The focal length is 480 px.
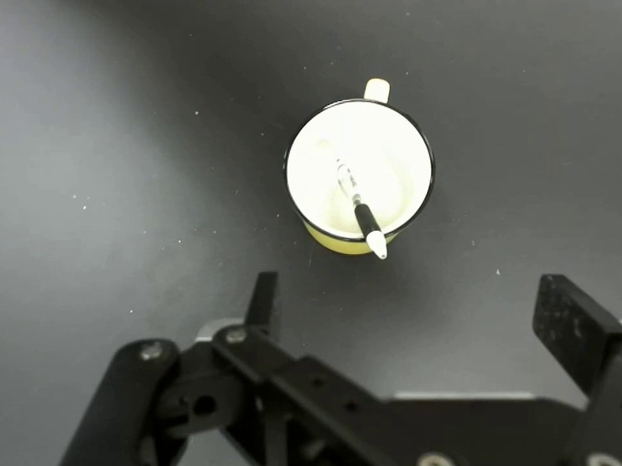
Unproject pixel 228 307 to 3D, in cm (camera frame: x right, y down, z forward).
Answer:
(-6.4, 5.8, 36.8)

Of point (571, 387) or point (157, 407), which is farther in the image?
point (571, 387)

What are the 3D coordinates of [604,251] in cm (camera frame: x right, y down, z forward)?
(23.0, 1.4, 36.7)

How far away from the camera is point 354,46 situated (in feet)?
1.352

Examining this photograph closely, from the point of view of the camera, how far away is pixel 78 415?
355 millimetres

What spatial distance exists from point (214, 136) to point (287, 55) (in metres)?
0.096

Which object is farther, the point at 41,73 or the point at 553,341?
the point at 41,73

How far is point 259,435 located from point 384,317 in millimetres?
268

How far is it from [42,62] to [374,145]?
31.1cm

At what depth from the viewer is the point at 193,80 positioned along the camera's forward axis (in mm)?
410

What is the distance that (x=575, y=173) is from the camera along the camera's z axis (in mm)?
381

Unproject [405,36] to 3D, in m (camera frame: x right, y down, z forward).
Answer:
(0.082, -0.171, 0.412)

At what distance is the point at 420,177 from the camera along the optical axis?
0.968 feet

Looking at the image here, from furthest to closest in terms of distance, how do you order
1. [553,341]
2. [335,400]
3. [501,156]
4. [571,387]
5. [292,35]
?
[292,35] > [501,156] > [571,387] > [553,341] > [335,400]

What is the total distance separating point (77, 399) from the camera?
1.174 ft

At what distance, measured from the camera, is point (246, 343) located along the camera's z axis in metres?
0.113

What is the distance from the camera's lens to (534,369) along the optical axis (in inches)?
13.80

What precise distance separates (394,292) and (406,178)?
0.106m

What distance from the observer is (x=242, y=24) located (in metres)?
0.420

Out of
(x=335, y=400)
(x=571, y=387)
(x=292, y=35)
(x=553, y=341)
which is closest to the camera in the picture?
(x=335, y=400)

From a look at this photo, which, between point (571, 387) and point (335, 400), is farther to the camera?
point (571, 387)

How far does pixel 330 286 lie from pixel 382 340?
5.7cm

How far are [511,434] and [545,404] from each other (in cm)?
1.4
